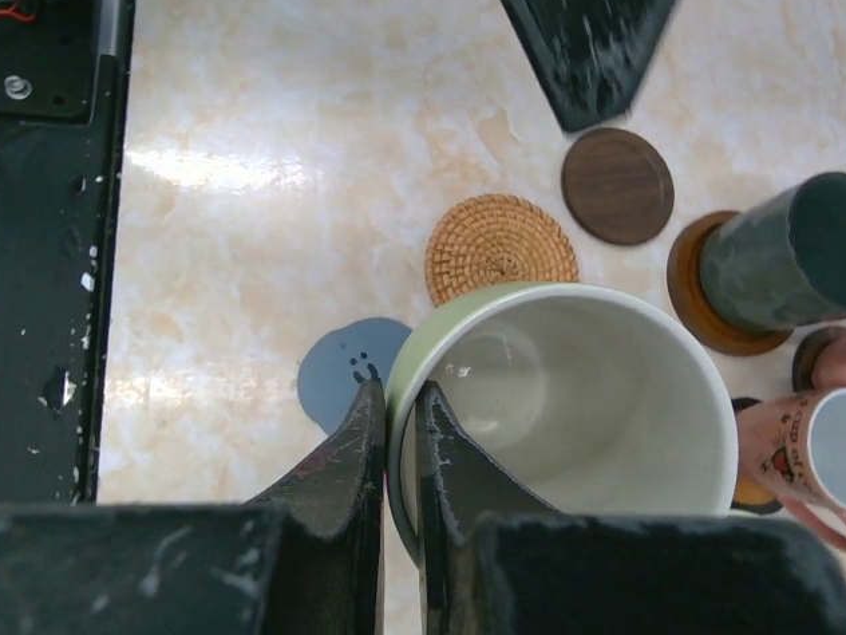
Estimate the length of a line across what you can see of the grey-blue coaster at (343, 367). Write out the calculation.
True span ≈ 7.9 cm
Edges: (302, 409), (394, 319)
Apparent span = √((394 − 302)² + (409 − 319)²) = 129 px
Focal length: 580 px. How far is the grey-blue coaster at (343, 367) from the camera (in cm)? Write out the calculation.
Distance from the camera = focal length × true span ÷ apparent span = 580 × 7.9 ÷ 129 = 35.5 cm
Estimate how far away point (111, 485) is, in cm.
31.7
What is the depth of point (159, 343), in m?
0.336
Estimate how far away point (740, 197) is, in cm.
45.0
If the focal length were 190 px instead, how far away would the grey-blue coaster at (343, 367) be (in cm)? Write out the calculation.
Distance from the camera = focal length × true span ÷ apparent span = 190 × 7.9 ÷ 129 = 11.6 cm
